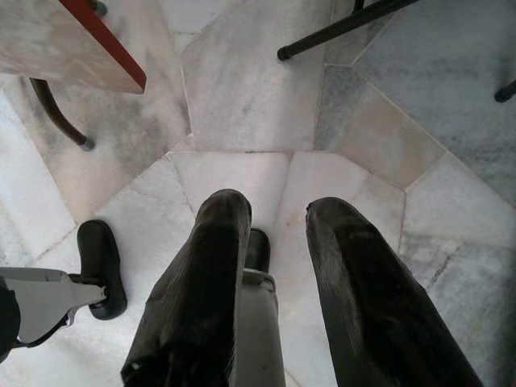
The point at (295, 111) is 0.0 centimeters above the floor.
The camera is 65.1 centimeters above the floor.
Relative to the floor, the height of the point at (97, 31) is 38.8 centimeters.
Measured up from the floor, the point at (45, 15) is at 43.0 centimeters.
